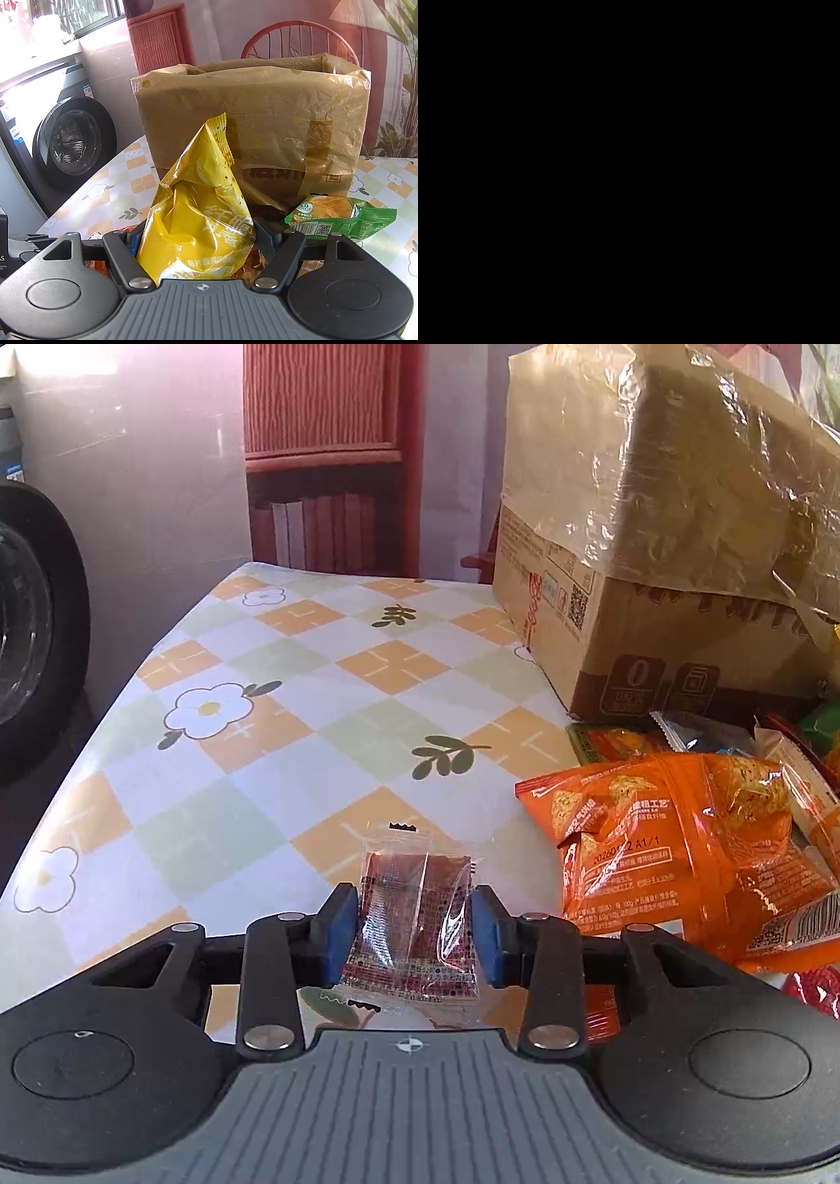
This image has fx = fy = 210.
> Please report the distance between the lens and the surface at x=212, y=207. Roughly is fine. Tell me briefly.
Measured from the camera, the surface at x=212, y=207 is 12 cm away.
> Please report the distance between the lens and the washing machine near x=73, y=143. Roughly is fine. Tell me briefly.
Measured from the camera, the washing machine near x=73, y=143 is 115 cm away.
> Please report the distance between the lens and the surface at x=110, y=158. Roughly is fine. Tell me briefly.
Measured from the camera, the surface at x=110, y=158 is 109 cm away.
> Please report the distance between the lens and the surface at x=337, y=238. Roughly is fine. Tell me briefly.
Measured from the camera, the surface at x=337, y=238 is 8 cm away.
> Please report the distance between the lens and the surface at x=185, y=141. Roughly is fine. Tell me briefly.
Measured from the camera, the surface at x=185, y=141 is 27 cm away.
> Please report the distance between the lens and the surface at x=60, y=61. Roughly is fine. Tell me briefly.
Measured from the camera, the surface at x=60, y=61 is 81 cm away.
